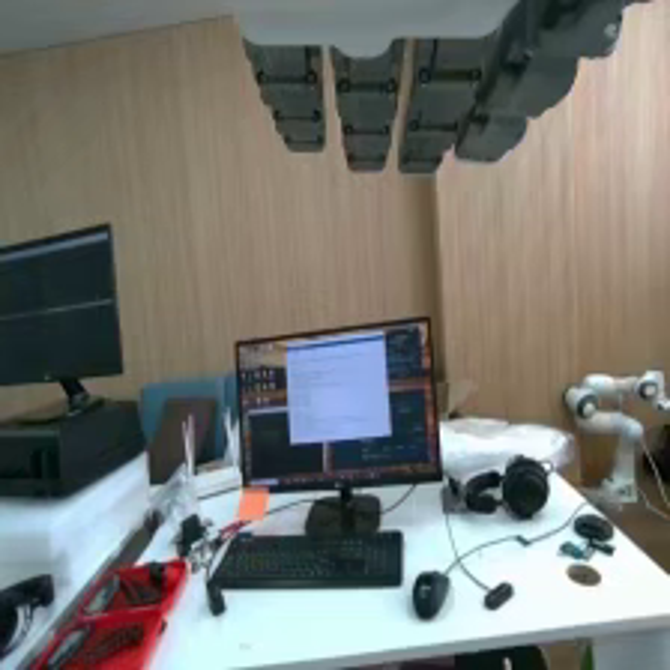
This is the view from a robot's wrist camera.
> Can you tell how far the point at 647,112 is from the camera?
249.8 centimeters
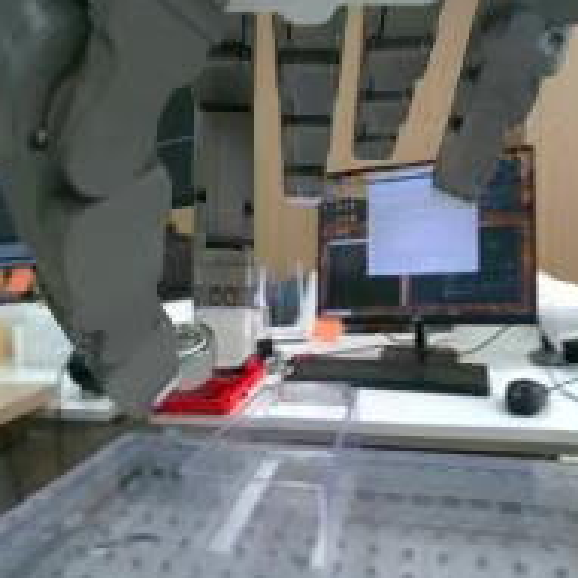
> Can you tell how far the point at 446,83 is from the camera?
256.2 centimeters
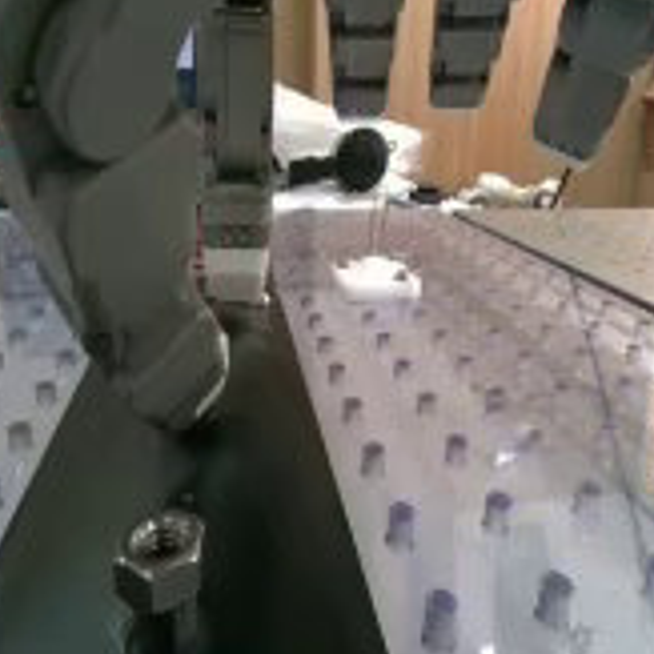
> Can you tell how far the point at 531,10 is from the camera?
270.7 centimeters
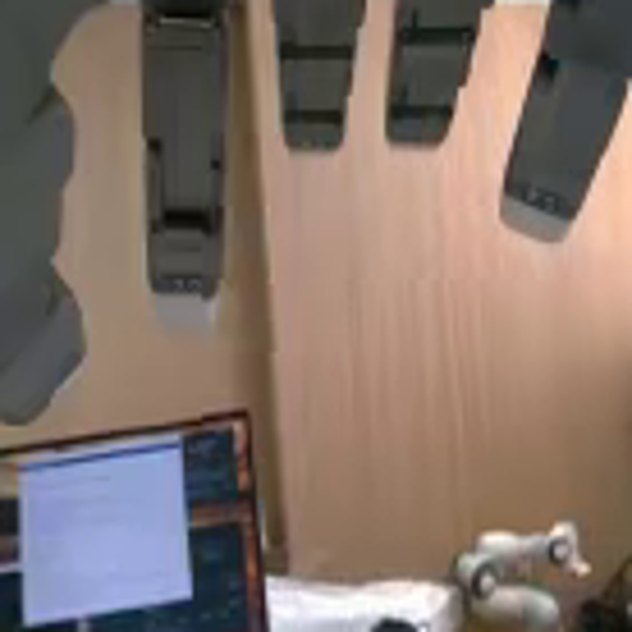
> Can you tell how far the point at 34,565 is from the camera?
98.8 centimeters
